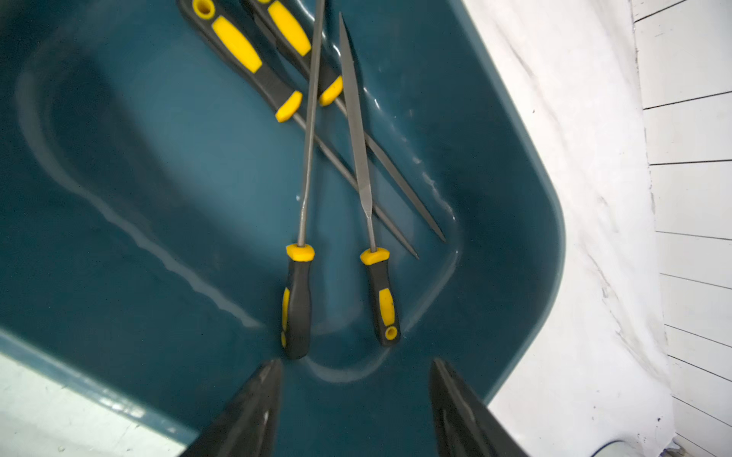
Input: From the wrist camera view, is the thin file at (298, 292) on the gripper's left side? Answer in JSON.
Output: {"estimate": true}
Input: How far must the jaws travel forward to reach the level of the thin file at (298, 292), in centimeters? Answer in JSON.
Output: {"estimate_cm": 4.5}
